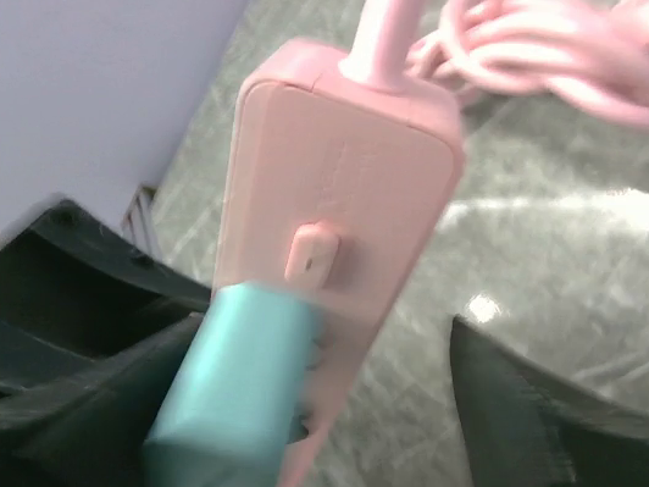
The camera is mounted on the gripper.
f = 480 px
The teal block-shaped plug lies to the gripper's left.
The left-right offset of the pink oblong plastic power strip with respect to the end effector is 0.006 m to the right.
